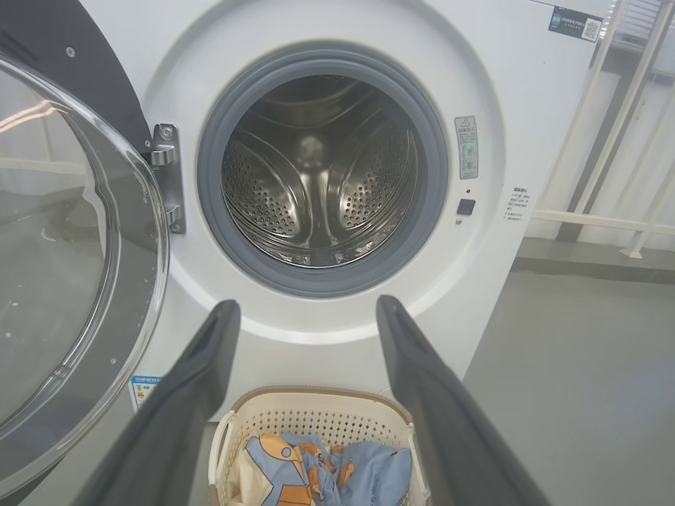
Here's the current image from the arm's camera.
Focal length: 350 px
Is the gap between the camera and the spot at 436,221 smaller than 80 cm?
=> yep
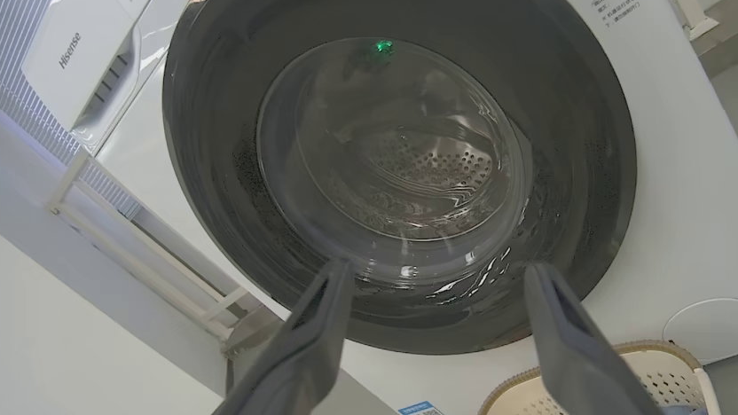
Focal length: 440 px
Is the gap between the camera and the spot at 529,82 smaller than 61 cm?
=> yep
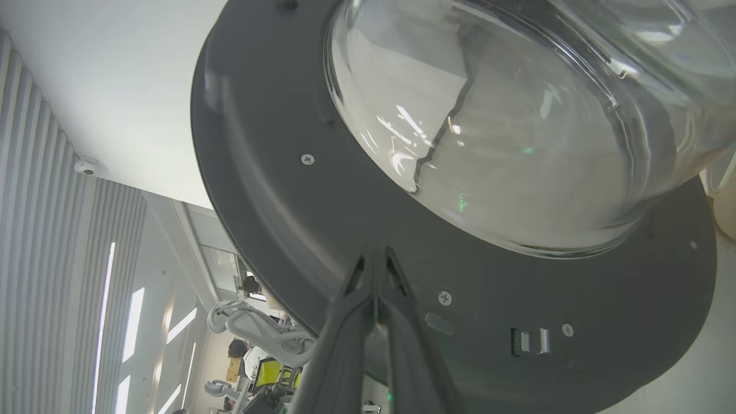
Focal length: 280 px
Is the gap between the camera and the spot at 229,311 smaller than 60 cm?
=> nope
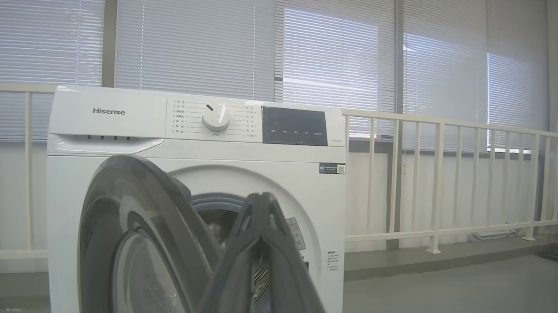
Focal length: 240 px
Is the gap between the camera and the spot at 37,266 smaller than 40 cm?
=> nope
